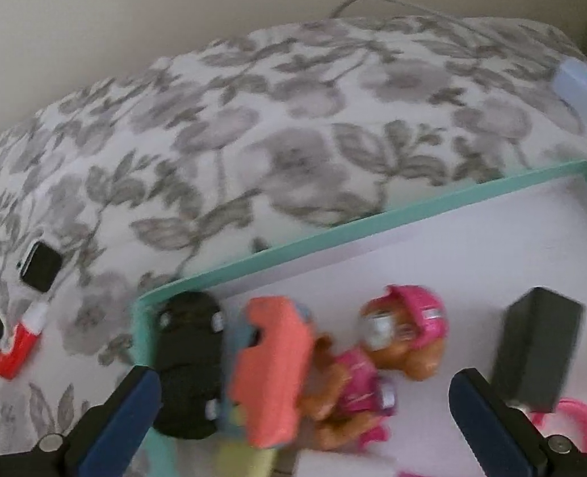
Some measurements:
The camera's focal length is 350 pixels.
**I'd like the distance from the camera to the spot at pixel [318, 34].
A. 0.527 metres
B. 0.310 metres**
B.

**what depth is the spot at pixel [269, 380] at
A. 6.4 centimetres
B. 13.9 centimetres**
B.

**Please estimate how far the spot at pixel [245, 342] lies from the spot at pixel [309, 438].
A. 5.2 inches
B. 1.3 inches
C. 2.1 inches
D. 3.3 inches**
C.

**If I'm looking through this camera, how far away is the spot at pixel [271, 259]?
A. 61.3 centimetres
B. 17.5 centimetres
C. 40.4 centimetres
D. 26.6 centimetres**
B.

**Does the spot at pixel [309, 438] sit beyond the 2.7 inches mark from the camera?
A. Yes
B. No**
A.

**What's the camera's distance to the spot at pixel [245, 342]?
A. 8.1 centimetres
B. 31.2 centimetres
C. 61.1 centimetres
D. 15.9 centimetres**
D.

